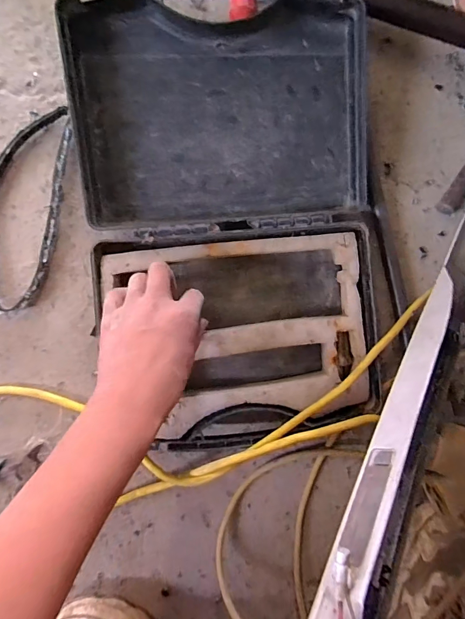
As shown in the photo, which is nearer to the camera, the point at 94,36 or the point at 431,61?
the point at 94,36

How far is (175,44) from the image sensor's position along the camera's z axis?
1.149ft

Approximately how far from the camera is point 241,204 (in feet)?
1.324

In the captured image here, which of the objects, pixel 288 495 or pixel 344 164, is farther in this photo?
pixel 288 495

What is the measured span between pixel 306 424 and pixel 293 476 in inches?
3.64

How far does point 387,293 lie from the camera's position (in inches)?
16.81

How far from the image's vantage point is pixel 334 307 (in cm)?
42.1

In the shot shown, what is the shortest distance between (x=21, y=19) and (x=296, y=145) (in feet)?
1.106

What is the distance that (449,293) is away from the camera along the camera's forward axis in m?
0.335

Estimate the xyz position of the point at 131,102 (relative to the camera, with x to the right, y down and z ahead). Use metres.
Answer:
(-0.105, -0.216, 0.366)

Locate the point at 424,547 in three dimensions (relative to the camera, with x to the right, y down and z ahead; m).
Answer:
(0.212, 0.257, 0.422)

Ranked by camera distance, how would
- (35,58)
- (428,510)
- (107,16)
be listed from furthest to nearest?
1. (428,510)
2. (35,58)
3. (107,16)

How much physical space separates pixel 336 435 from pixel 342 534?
0.178 meters

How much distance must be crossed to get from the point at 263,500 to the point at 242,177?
37.4 centimetres

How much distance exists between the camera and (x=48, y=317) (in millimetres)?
421

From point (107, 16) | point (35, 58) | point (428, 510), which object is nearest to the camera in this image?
point (107, 16)

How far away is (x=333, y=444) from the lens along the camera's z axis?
0.446 meters

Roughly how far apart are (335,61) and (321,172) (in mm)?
118

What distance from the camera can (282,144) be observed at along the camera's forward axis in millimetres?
386

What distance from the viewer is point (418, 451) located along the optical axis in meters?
0.328

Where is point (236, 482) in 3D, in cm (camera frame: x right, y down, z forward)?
(0.7, 19.6, 45.2)
